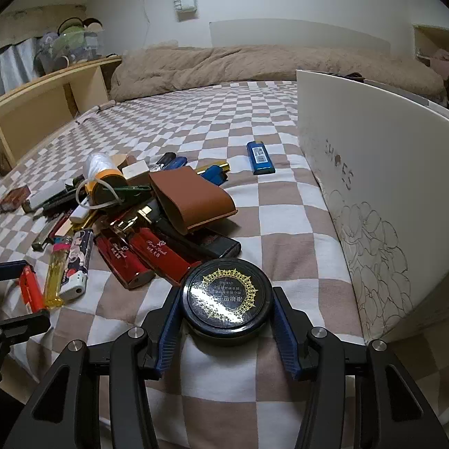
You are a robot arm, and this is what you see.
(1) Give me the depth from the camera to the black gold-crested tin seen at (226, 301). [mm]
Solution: Around 102 mm
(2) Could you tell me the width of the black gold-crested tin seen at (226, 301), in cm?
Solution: Around 4.7 cm
